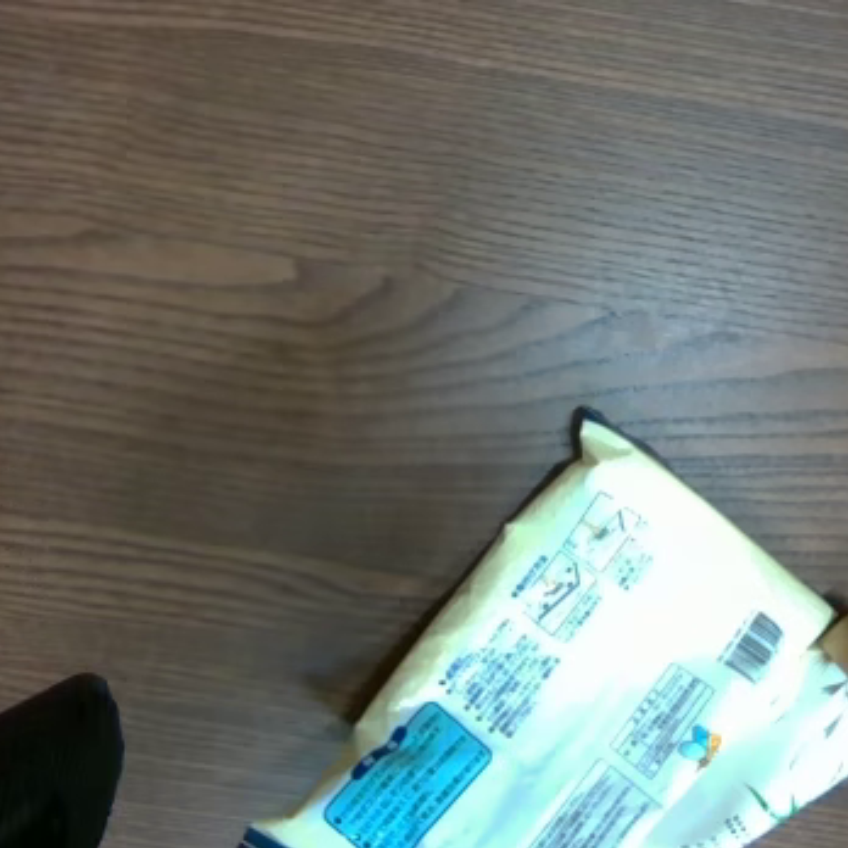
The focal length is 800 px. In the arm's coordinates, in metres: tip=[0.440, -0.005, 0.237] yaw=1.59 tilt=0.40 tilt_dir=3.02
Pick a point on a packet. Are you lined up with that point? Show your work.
Packet: at (610, 656)
Where the gripper would land: (480, 484)
Offset right in the image ≈ 0.052 m
Offset up in the image ≈ -0.065 m
Image right, in the arm's axes = (cos(yaw), sin(yaw)) = (cos(1.59), sin(1.59)) = (-0.019, 1.000)
Image up, in the arm's axes = (-sin(yaw), cos(yaw)) = (-1.000, -0.019)
Move = offset right * image right + offset up * image up = 0.052 * (-0.019, 1.000) + (-0.065) * (-1.000, -0.019) = (0.064, 0.053) m
Goal = tip + move = (0.440, -0.005) + (0.064, 0.053) = (0.504, 0.048) m
Length of the move = sqrt(0.064^2 + 0.053^2) = 0.083 m
Lined up (within 0.02 m)? 0.083 >= 0.02, so no
